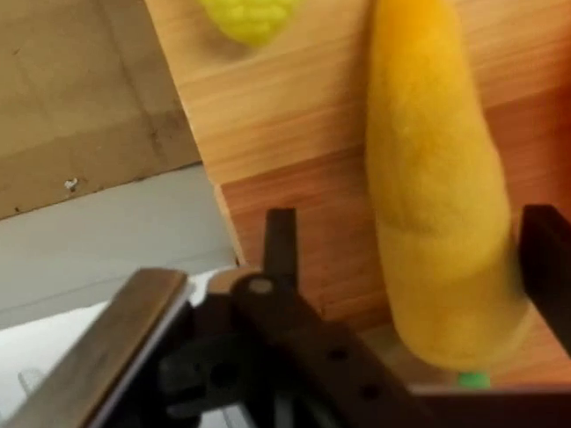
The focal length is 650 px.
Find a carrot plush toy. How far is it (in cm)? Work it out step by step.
Location: (435, 165)
Endpoints: (367, 185), (502, 160)
Size in pixels = sqrt((502 - 367)**2 + (185 - 160)**2) = 137 px
Actual size ~ 3.3 cm
Distance = focal length * actual size / size in pixels = 650 * 3.3 / 137 = 15.7 cm
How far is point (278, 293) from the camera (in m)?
0.12
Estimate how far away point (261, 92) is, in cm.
17.5
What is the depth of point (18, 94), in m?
0.27
